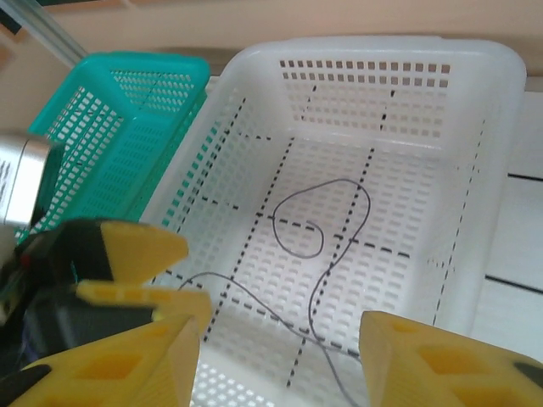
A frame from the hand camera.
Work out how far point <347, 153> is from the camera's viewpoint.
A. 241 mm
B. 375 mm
B
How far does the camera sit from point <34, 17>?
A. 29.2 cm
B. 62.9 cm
B
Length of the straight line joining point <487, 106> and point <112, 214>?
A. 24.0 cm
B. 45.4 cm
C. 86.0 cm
B
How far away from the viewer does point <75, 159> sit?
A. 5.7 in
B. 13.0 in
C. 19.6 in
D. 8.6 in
C
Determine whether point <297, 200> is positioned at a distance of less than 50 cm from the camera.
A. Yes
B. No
A
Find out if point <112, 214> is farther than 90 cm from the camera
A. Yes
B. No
B
